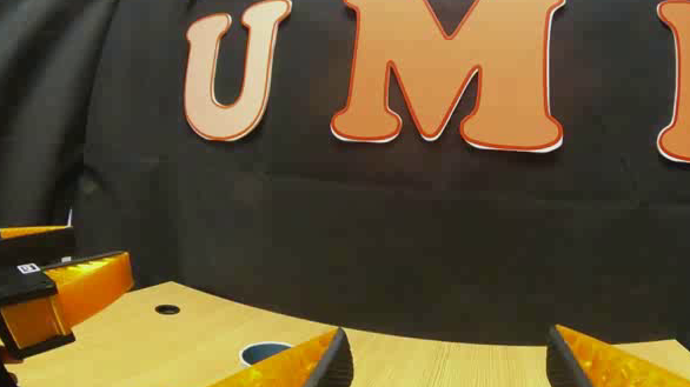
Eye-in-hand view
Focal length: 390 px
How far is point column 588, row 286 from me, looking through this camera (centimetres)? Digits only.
46.6
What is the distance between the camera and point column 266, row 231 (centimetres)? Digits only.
69.7
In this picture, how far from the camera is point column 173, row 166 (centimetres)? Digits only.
79.4
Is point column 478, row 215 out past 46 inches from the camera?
No.
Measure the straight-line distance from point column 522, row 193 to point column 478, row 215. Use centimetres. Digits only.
7.4
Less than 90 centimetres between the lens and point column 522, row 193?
Yes.
